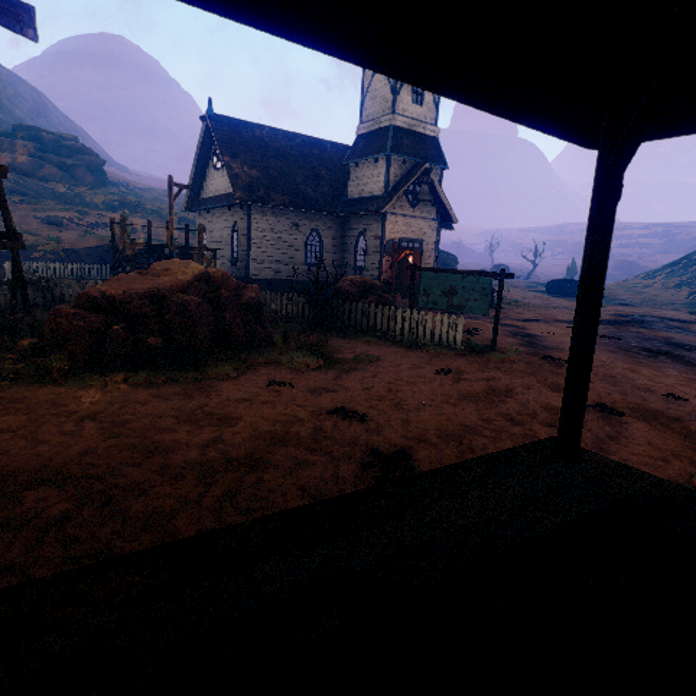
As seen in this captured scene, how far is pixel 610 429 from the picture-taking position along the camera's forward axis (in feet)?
23.3

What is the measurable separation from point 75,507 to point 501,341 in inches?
518

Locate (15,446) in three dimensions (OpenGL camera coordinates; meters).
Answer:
(-3.80, -1.13, -5.48)

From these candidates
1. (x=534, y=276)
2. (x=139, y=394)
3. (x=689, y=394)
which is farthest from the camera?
(x=534, y=276)

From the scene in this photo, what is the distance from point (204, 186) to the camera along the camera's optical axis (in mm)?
31166

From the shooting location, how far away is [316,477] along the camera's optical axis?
5125 millimetres

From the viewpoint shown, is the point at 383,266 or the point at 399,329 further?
the point at 383,266

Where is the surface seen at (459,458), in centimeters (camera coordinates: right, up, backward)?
(143, -140, -584)

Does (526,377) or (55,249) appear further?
(55,249)

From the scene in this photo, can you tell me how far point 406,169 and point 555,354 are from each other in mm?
15532

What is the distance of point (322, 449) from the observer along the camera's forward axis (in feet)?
19.3

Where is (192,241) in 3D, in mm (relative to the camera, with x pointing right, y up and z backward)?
(-14524, 9989, -43947)

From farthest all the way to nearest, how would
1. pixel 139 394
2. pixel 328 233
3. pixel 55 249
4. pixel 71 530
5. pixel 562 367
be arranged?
pixel 55 249 > pixel 328 233 > pixel 562 367 > pixel 139 394 > pixel 71 530

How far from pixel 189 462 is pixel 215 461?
29 centimetres

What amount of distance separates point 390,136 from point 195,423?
71.6ft

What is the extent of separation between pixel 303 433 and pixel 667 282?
59.1 meters

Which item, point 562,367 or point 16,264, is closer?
point 16,264

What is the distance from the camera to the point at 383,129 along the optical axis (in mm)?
24861

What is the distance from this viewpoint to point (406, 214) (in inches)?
1006

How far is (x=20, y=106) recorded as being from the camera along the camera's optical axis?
73.2m

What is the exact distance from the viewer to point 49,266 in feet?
98.9

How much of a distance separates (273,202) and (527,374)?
18576 mm

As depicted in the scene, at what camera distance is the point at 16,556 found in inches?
142
